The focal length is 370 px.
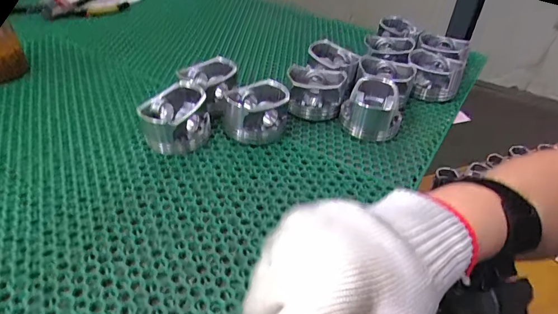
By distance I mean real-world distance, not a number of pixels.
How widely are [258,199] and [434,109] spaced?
1.016ft

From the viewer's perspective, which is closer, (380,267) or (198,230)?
(380,267)

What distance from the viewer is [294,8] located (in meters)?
0.741

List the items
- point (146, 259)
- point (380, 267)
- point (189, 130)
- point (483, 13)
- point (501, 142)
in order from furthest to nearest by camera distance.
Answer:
1. point (501, 142)
2. point (483, 13)
3. point (189, 130)
4. point (146, 259)
5. point (380, 267)

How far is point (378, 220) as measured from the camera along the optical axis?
0.194 m

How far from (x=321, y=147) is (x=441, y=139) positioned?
0.161m

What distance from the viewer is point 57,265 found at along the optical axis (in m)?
0.308

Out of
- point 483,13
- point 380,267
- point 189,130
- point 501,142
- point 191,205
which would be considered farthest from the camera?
point 501,142

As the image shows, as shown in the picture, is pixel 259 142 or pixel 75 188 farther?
pixel 259 142

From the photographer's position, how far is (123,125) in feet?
1.496

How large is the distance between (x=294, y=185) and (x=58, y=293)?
226 mm

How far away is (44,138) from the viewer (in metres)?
0.432

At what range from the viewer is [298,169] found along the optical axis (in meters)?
0.409

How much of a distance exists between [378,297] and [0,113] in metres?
0.506

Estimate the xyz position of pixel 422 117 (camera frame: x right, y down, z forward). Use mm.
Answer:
(200, -55, 518)

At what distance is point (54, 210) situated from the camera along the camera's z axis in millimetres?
352

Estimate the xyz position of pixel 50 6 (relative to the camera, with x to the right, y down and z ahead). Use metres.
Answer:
(-0.426, -0.280, 0.692)

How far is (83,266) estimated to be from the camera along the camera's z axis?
309mm

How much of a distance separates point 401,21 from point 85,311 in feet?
1.999

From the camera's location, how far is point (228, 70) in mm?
492

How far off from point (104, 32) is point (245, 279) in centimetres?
53.6

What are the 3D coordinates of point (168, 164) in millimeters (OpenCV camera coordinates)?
(-120, 8, 404)

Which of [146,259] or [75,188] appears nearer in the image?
[146,259]
